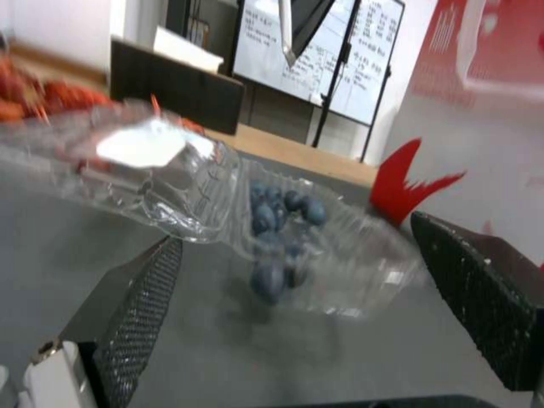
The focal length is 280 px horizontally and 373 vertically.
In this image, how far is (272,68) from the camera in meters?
2.352

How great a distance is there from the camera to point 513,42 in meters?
0.279

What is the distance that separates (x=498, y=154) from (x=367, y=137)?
2.763 metres

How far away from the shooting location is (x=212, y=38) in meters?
2.369

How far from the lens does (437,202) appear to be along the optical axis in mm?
348

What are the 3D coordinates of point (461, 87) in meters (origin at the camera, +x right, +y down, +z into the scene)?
(0.228, -0.106, 0.327)

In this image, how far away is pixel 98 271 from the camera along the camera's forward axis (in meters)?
0.155

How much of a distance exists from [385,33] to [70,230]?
2.943 meters

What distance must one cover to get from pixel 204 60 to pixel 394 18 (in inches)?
103.53

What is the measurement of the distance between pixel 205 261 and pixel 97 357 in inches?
5.05

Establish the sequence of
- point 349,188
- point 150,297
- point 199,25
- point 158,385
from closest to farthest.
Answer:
point 150,297 < point 158,385 < point 349,188 < point 199,25

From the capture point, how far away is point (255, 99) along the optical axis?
8.436ft

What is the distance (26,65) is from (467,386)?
0.704 m

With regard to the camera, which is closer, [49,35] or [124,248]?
[124,248]

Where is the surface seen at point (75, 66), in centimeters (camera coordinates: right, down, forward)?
(-39.0, -20.8, 54.3)

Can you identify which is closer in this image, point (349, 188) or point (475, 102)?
point (475, 102)

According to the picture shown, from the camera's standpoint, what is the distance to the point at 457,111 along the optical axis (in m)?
0.330

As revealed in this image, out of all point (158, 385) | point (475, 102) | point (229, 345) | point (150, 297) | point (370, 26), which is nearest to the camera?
point (150, 297)

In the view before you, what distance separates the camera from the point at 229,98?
52.9 cm

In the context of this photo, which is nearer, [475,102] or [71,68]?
[475,102]

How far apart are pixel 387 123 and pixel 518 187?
2965 millimetres

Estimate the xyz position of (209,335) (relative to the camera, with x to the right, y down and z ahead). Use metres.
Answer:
(-0.032, 0.051, 0.145)

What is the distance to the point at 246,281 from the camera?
0.625 ft
